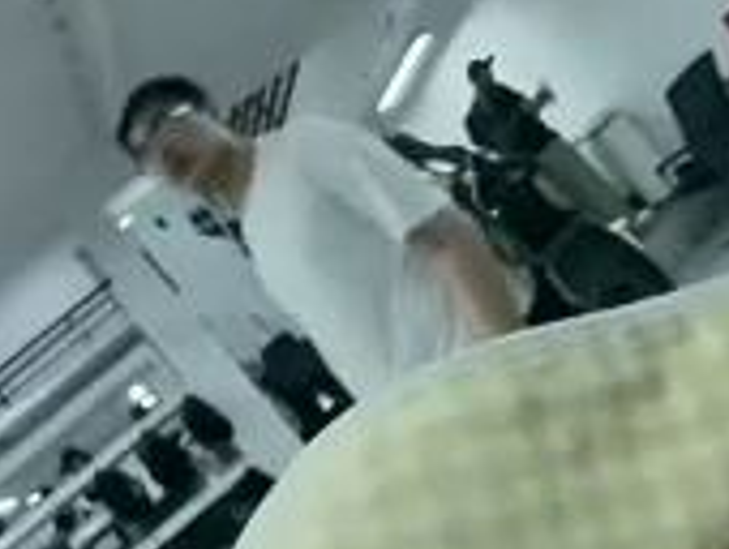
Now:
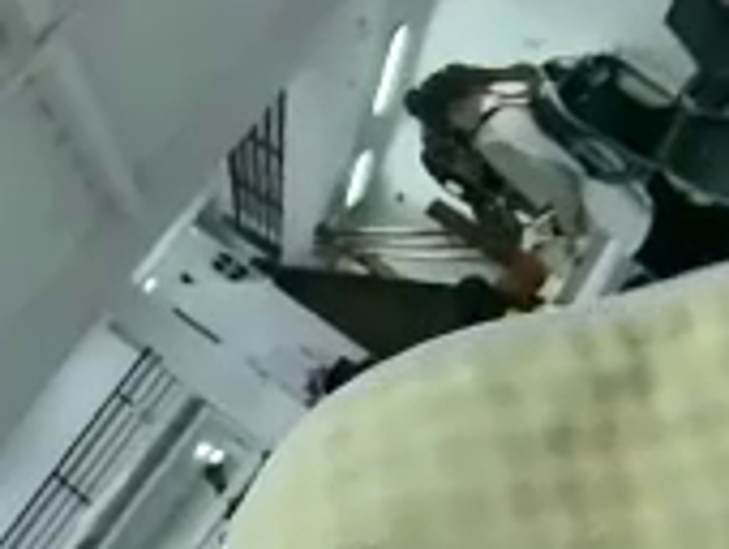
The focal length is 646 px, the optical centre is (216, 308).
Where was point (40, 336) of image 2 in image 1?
[4, 240]
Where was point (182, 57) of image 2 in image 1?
[203, 9]
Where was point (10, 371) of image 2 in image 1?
out of view
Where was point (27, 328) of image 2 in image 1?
out of view
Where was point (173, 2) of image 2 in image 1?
out of view
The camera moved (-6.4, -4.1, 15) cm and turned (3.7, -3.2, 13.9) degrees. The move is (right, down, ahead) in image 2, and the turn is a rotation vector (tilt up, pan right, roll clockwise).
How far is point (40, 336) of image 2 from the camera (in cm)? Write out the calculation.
Same point in image 1: (4, 240)
Lens distortion: small
With the camera's turn undone = (4, 240) rotated by (-3.7, 3.2, -13.9) degrees = (38, 330)
Parallax in y = 330 − 336 = -6 px, too small to triangulate
Estimated depth ≈ 346.8 cm
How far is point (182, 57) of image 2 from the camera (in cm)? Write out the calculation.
Same point in image 1: (203, 9)
Lens distortion: too large to triangulate
Estimated depth ≈ 319.9 cm
